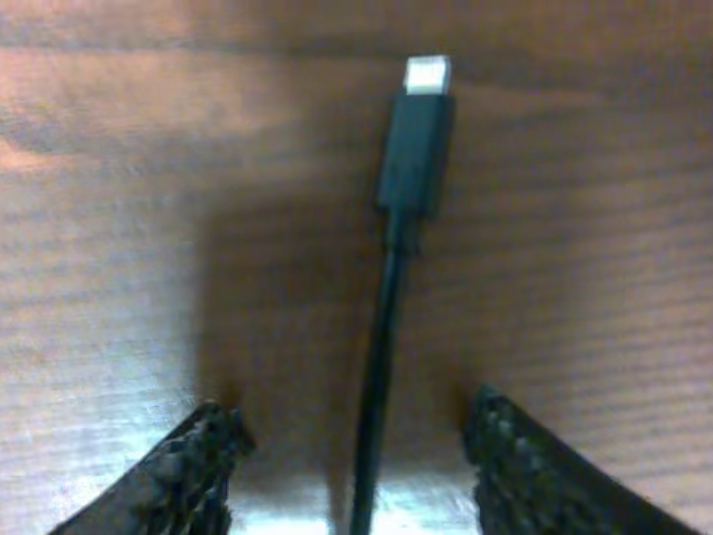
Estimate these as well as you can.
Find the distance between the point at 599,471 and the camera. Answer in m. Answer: 0.066 m
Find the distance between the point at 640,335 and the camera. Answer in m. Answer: 0.101 m
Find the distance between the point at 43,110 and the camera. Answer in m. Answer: 0.093 m
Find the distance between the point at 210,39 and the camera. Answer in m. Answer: 0.094 m
